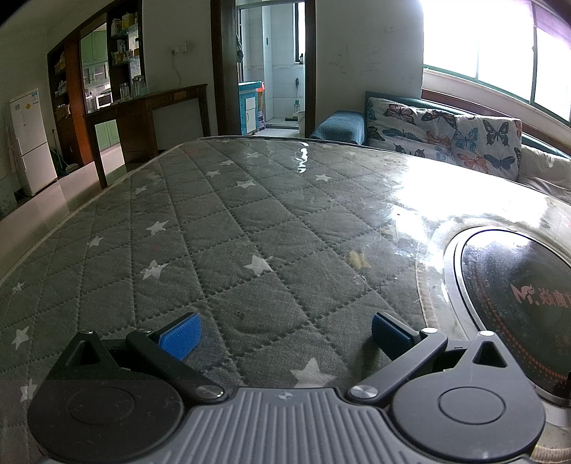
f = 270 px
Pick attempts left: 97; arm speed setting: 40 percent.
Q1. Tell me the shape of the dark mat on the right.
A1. It is round.

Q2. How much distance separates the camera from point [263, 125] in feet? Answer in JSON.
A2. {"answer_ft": 11.5}

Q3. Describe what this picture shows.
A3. A black gripper with blue parts reaches over a grey quilted surface with pale stars, with a round dark mat on the right and butterfly-patterned cushions by a window behind.

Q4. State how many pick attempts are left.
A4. There are 97 pick attempts left.

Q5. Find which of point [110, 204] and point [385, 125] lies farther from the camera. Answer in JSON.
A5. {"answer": "point [385, 125]"}

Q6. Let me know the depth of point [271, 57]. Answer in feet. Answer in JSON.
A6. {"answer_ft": 11.1}

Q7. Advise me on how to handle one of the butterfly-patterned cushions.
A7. Grip a soft edge and lift gently.

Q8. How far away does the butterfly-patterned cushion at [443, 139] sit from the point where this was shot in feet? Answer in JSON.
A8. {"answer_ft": 4.6}

